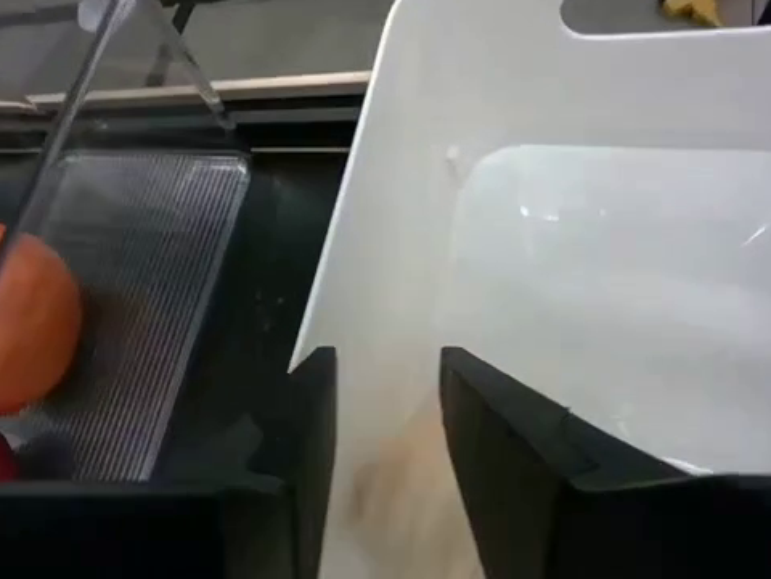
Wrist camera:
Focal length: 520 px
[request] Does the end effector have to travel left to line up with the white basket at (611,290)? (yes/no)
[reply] No
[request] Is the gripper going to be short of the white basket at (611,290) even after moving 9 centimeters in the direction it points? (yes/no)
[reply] No
